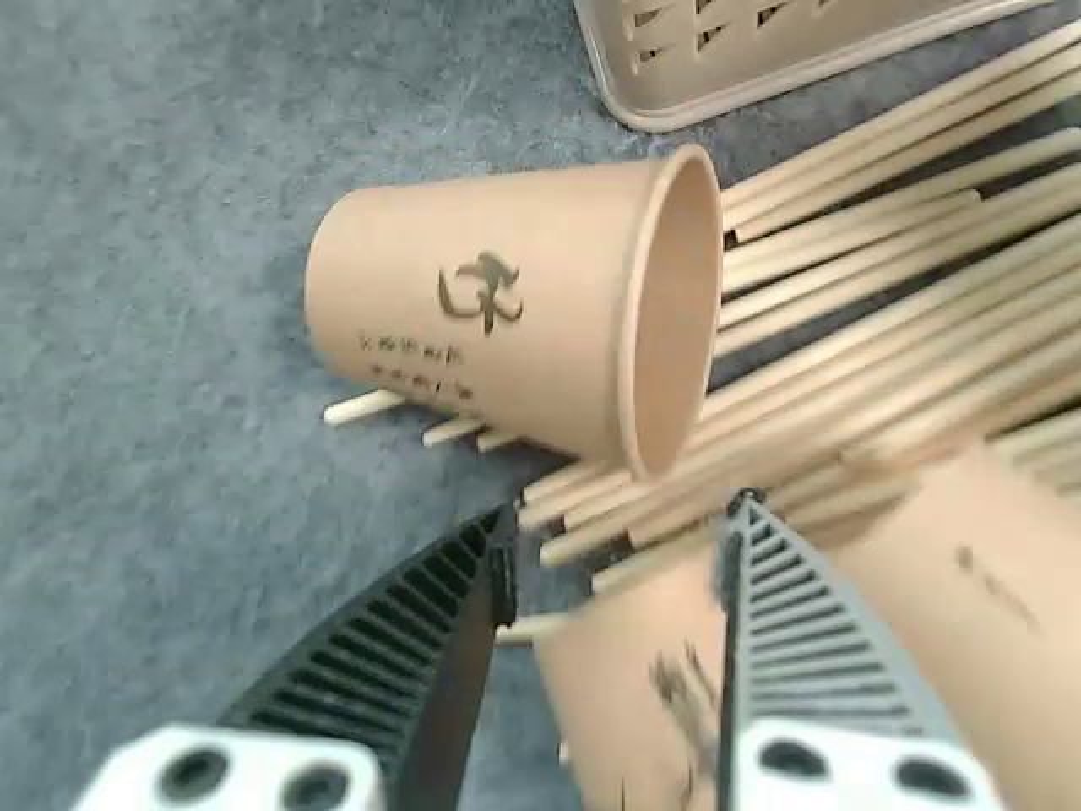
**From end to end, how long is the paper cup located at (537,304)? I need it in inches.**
I make the paper cup located at (537,304) about 4.1 in.

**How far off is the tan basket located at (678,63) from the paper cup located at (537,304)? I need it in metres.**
Around 0.093 m, point to point.

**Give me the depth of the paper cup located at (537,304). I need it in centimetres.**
That's 15.4 cm.

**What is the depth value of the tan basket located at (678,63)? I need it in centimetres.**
20.3 cm or so.

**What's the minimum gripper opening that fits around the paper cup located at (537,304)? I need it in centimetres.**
The paper cup located at (537,304): about 6.1 cm.

